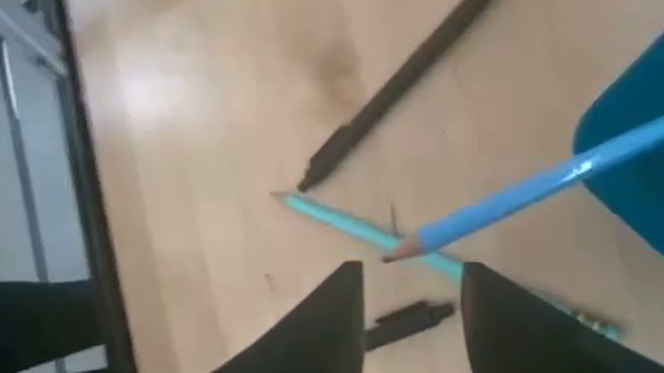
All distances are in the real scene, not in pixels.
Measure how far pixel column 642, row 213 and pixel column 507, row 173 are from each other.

~74 mm.

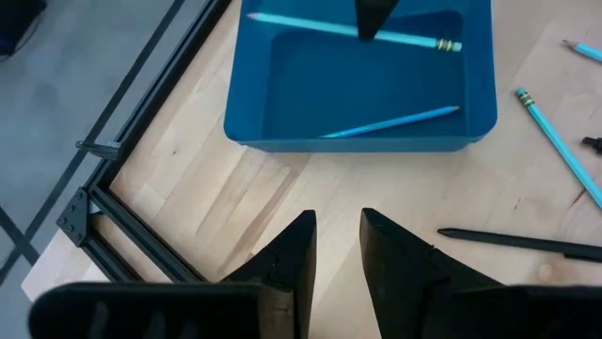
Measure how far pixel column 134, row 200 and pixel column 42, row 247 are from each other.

~1732 mm.

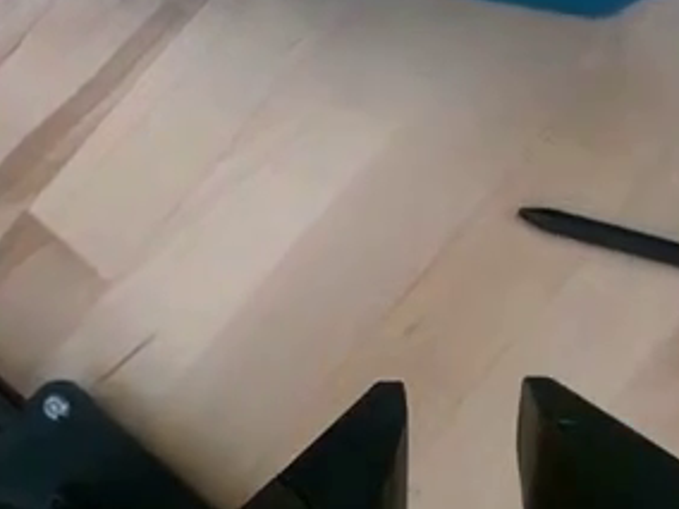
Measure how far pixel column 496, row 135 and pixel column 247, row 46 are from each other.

~110 mm.

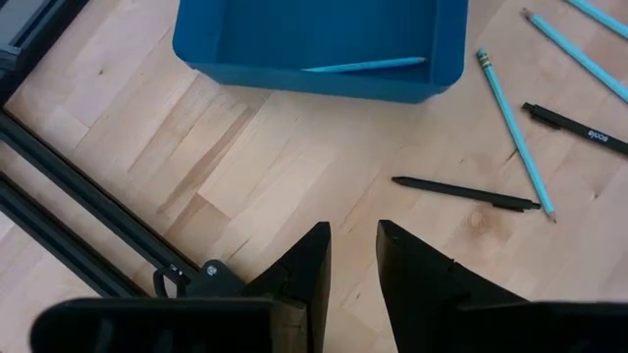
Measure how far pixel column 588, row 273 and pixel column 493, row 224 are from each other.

~100 mm.

